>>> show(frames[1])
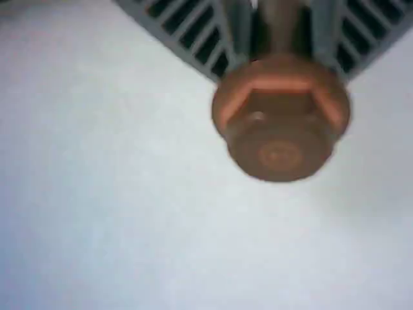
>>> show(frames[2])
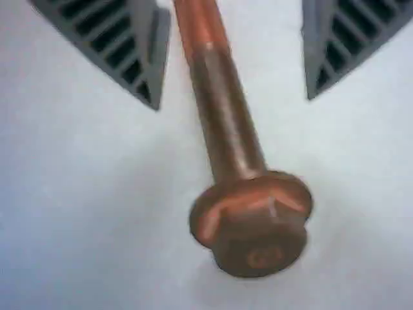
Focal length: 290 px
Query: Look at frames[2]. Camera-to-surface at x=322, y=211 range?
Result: 16.0 centimetres
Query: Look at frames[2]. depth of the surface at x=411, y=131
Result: 12.7 centimetres
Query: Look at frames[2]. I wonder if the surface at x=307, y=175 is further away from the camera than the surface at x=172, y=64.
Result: yes
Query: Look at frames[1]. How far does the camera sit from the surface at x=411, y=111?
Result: 14.0 centimetres
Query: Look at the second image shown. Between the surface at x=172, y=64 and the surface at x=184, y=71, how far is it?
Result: 0.6 centimetres
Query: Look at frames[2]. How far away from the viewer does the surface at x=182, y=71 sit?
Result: 12.8 centimetres
